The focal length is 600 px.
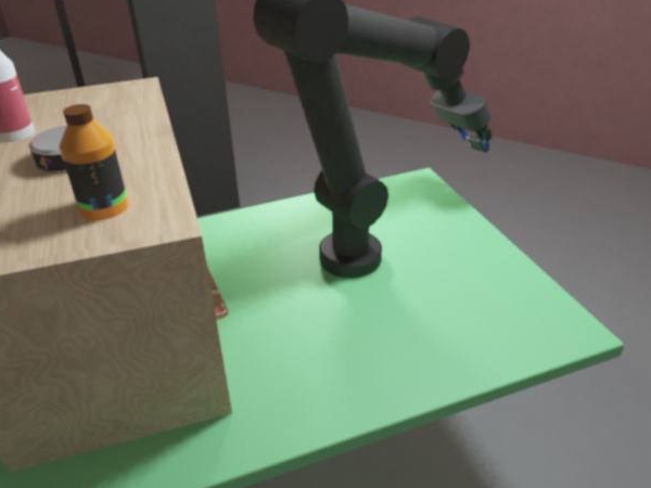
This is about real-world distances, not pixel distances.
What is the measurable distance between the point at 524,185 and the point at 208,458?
2.15 metres

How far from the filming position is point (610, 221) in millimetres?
2393

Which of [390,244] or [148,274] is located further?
[390,244]

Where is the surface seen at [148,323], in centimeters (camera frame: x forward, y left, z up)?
(73.2, 21.7, -9.8)

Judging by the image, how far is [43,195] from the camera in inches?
30.11

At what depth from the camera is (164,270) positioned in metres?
0.70

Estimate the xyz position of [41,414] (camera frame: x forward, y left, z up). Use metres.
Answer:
(0.760, 0.362, -0.218)

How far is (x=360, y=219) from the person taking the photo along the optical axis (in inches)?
41.19

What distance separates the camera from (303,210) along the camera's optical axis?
1308mm

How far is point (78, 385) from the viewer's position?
75.2 cm

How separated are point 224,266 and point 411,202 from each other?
444 millimetres

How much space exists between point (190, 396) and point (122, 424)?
0.10 m

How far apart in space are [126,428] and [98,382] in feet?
0.33

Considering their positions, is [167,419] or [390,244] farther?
[390,244]

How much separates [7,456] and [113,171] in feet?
1.34

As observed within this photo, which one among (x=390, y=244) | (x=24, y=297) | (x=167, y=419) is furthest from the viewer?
(x=390, y=244)

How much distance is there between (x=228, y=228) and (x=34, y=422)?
0.59 m

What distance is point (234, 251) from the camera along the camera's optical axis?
1.19m

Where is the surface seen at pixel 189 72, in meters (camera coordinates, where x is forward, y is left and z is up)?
(2.136, 0.485, 0.613)

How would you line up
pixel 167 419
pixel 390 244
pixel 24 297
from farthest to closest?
pixel 390 244, pixel 167 419, pixel 24 297

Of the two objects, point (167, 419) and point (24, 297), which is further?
point (167, 419)

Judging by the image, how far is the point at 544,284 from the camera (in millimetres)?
1094

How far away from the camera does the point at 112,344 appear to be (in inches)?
28.84
